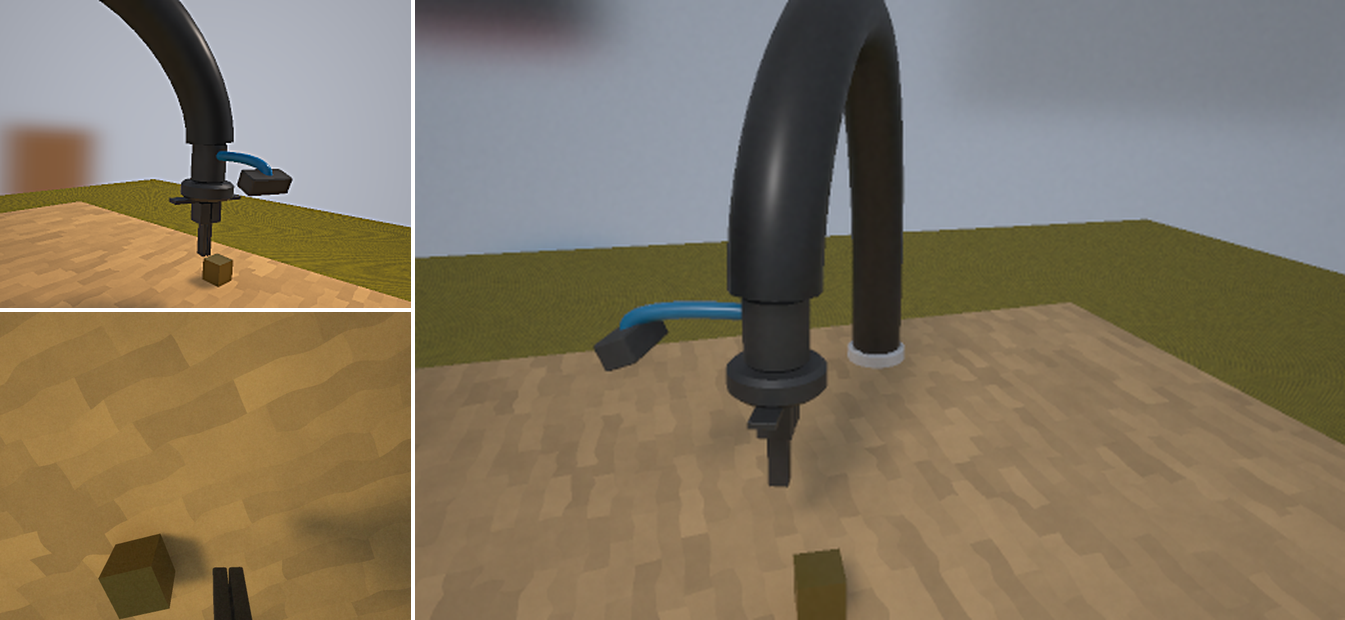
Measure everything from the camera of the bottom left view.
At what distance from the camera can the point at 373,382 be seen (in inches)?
7.36

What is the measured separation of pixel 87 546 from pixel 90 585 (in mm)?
41

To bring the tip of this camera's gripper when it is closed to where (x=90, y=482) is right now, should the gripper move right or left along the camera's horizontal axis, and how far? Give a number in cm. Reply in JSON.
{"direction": "left", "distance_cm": 9.9}

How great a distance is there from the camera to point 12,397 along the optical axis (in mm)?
193

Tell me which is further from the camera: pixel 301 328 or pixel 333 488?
pixel 333 488

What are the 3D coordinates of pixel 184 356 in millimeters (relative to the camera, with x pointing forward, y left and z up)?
(183, 13, 70)

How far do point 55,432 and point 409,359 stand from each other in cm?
24.2

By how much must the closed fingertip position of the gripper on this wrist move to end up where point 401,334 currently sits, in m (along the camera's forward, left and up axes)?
(0.024, -0.110, 0.142)

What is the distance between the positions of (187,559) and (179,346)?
0.540ft

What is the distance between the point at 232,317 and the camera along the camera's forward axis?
6.88 inches

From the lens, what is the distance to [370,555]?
234 mm

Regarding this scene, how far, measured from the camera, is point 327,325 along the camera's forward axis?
0.576ft

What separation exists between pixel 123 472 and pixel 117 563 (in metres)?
0.067

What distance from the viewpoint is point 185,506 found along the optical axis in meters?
0.221

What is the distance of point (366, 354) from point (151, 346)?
0.137 m

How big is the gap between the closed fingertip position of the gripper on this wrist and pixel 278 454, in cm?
9.6

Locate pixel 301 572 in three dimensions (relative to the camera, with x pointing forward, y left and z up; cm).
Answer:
(24.1, -8.2, -9.0)

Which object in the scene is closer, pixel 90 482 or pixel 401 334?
pixel 401 334

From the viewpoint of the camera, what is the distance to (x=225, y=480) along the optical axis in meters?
0.213

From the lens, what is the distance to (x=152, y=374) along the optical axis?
0.187 metres

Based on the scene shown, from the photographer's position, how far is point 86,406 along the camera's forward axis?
0.195 meters

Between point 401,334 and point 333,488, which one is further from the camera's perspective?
point 333,488

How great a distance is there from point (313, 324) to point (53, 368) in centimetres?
16.8

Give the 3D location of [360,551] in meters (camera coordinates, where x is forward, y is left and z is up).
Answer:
(0.233, -0.127, -0.070)
